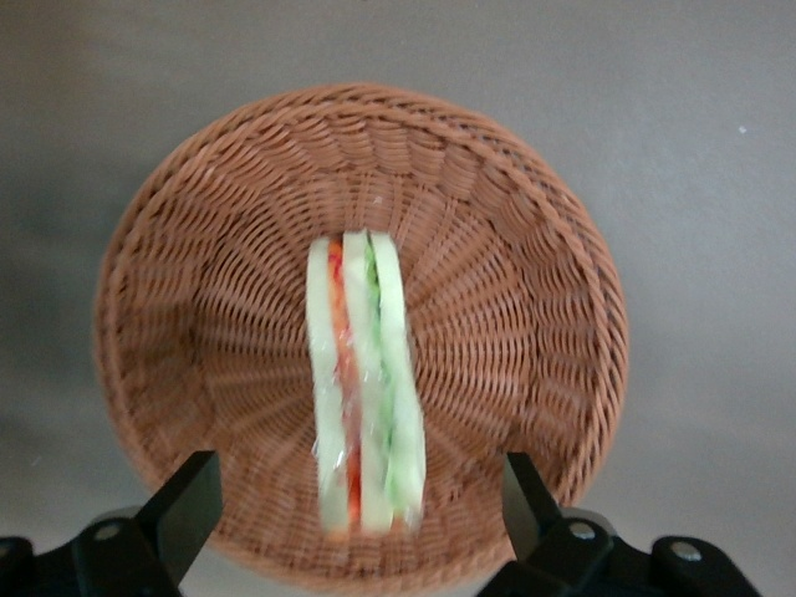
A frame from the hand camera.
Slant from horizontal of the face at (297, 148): 61 deg
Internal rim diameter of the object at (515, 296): 272 millimetres
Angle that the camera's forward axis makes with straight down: 12 deg
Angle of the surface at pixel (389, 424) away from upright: 58 deg
